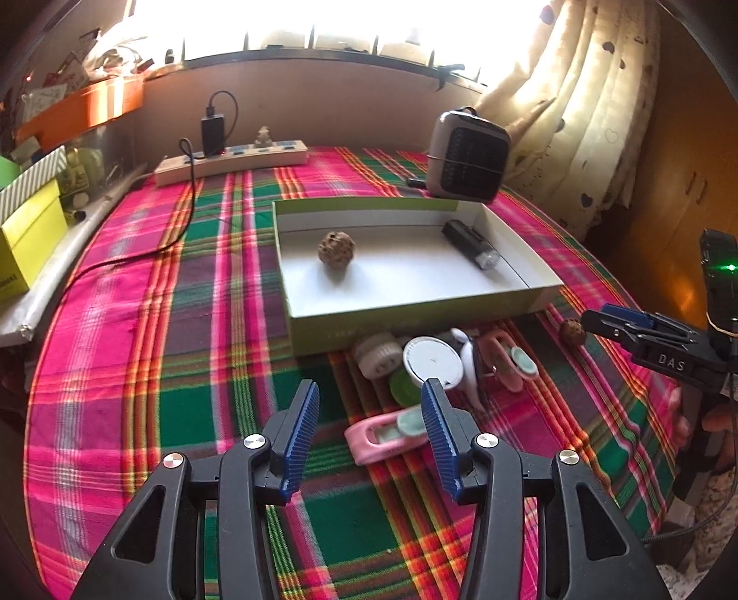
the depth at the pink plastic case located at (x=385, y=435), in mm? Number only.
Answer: 127
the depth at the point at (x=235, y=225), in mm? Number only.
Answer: 257
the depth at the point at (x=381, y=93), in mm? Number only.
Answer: 489
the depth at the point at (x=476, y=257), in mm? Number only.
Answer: 260
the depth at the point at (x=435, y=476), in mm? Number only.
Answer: 132
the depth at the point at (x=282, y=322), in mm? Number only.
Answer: 187
